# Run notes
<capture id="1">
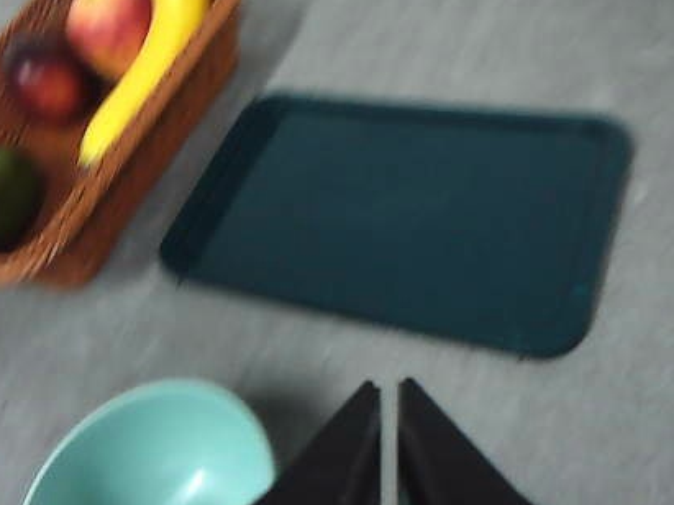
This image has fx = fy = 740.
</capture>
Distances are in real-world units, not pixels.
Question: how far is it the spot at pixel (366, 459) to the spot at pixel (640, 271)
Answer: 31.0cm.

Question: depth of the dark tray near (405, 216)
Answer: 43.5cm.

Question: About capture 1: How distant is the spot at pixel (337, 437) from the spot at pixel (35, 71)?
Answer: 51.5cm.

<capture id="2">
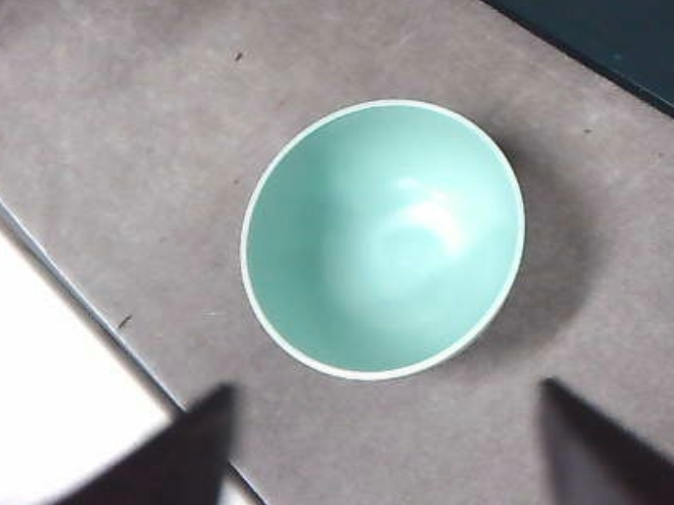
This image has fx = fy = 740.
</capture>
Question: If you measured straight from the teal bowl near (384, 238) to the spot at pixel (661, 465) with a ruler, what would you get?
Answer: 26.1cm.

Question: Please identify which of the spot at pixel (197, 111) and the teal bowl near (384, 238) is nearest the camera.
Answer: The teal bowl near (384, 238).

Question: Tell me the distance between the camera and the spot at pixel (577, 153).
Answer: 33.9cm.

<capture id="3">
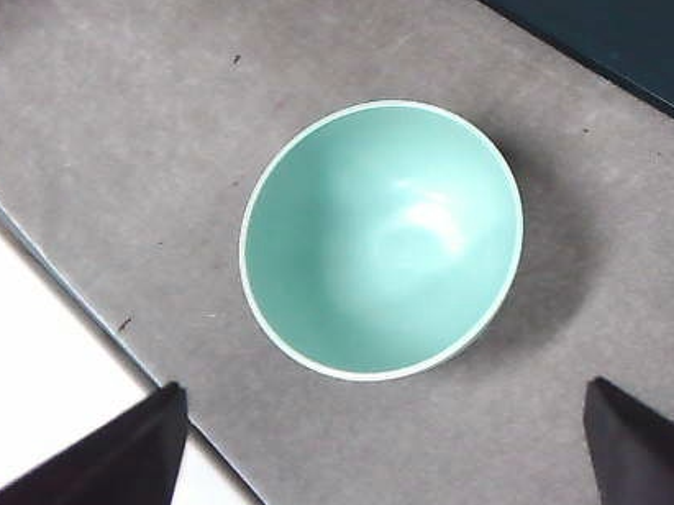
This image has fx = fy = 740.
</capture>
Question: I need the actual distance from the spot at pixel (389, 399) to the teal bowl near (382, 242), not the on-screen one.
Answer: 7.3cm.

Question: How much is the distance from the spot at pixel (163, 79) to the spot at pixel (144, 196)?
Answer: 7.2cm.

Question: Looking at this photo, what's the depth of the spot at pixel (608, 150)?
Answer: 33.5cm.

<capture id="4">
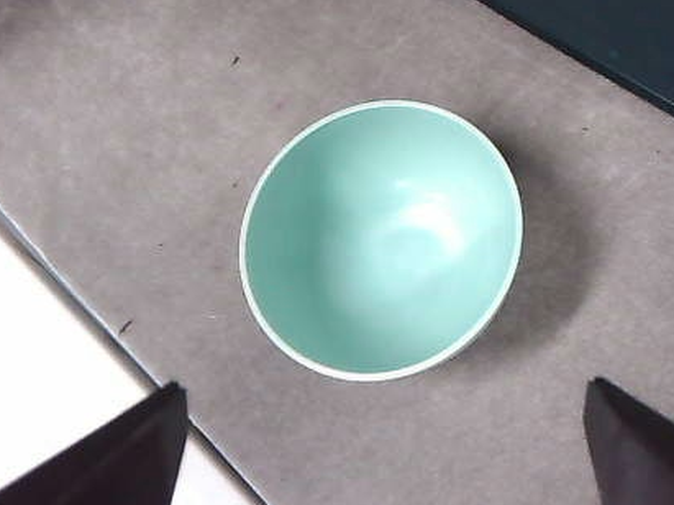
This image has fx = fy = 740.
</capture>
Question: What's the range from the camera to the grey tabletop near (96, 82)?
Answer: 44.7cm.

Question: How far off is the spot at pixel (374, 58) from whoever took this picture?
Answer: 39.0cm.

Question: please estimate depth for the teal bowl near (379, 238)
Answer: 35.0cm.

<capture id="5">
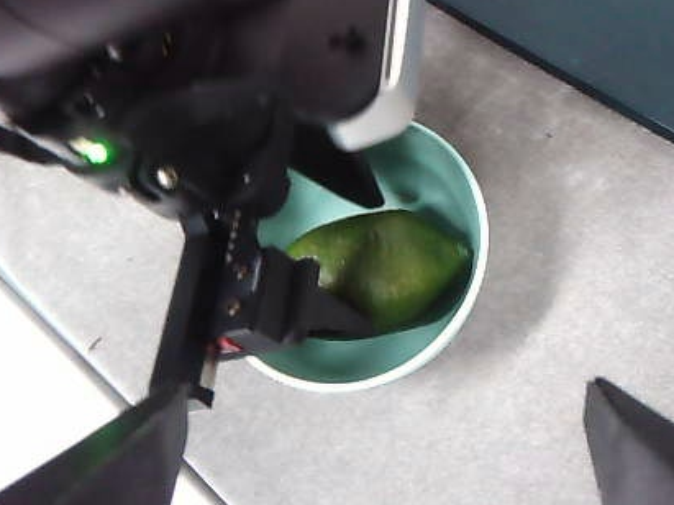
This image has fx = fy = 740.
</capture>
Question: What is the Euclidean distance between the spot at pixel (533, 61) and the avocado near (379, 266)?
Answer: 14.2cm.

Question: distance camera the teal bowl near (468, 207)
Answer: 30.1cm.

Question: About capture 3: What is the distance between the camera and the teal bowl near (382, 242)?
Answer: 35.0cm.

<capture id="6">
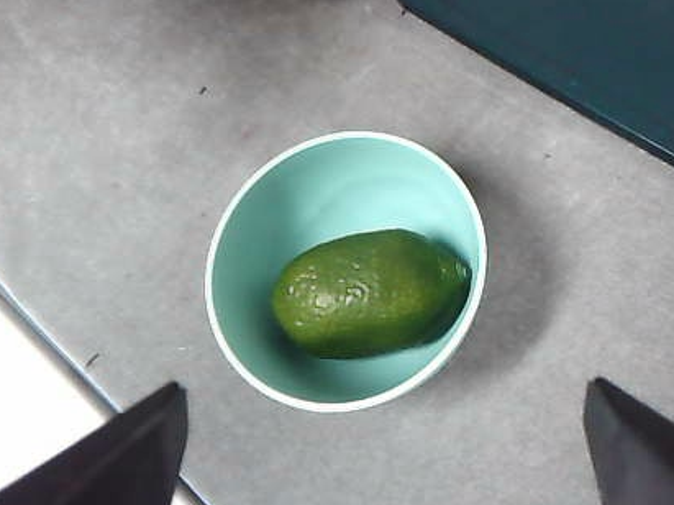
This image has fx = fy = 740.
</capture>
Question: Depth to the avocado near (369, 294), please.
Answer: 29.9cm.

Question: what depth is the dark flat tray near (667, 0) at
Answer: 35.3cm.

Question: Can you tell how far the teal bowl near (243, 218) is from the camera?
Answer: 32.8cm.

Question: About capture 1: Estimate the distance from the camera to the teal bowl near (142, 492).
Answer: 37.1cm.

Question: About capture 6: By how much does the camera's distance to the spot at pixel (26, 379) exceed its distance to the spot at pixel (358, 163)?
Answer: 6.3cm.

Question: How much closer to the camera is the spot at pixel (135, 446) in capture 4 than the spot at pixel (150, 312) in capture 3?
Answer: 28.3cm.

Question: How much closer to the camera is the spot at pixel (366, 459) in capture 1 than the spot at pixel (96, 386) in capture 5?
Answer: 28.2cm.

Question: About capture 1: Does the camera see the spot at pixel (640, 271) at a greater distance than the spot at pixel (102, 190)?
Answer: No.

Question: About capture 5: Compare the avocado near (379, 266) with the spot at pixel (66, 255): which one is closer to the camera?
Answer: The avocado near (379, 266).

